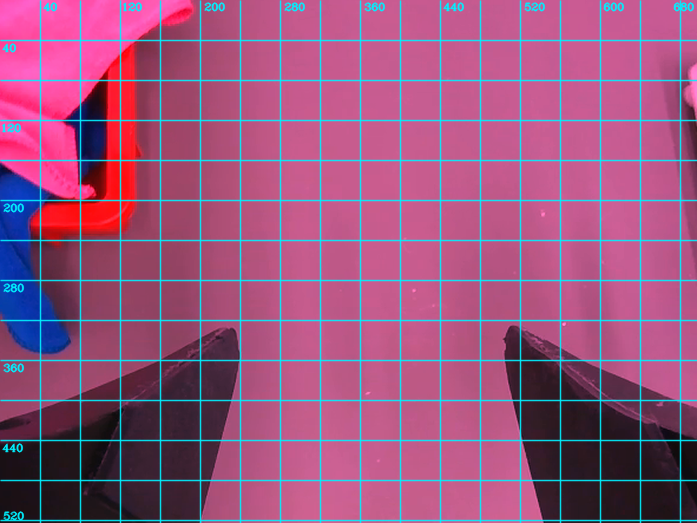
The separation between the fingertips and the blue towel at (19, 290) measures 221 mm.
